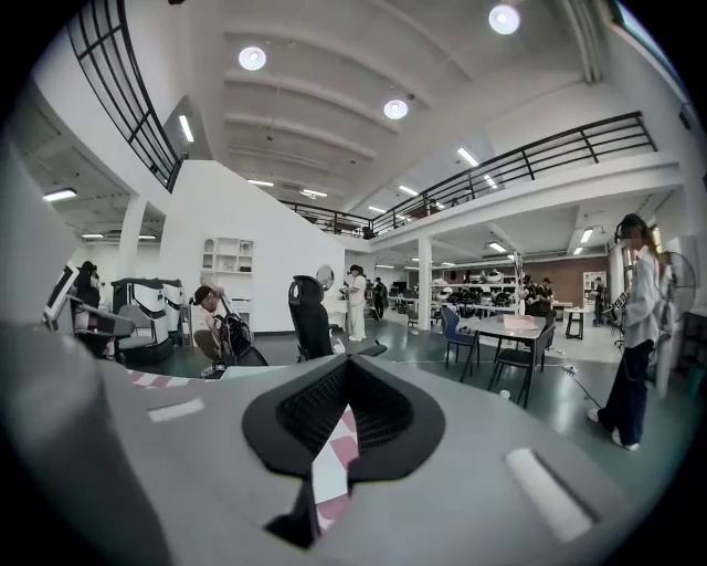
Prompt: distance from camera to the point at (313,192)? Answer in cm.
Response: It's roughly 787.3 centimeters from the lens.

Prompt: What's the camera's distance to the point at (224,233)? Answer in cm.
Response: 273.1 centimeters from the camera.

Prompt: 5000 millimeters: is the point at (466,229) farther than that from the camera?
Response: No.

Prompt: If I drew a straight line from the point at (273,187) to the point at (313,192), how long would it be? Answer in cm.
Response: That's roughly 203.2 centimeters.

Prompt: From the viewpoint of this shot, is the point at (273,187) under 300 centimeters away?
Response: No.

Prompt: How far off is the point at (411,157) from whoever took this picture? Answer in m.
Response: 4.684 meters from the camera.

